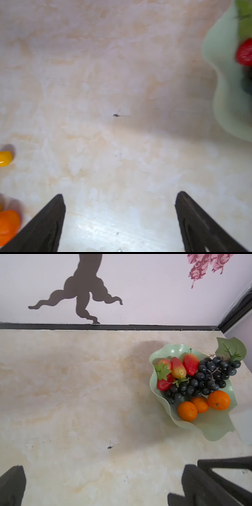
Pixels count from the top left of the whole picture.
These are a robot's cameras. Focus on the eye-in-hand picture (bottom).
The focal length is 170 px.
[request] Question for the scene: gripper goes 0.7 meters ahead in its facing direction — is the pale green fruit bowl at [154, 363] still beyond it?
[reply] No.
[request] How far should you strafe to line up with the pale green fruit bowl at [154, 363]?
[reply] For the pale green fruit bowl at [154, 363]: 0.125 meters to the right.
